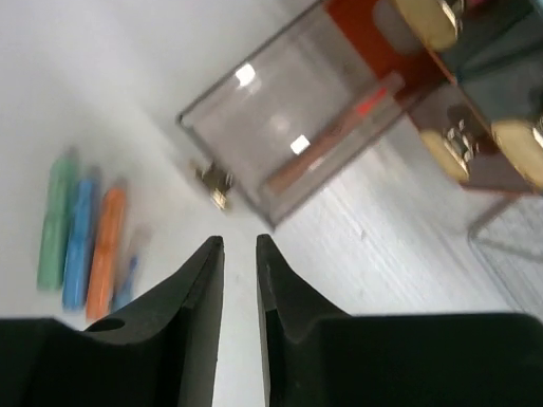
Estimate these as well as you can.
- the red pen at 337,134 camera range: 11.4 inches.
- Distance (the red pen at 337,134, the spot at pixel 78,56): 7.1 inches.
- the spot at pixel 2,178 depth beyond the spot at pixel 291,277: 6.3 inches.
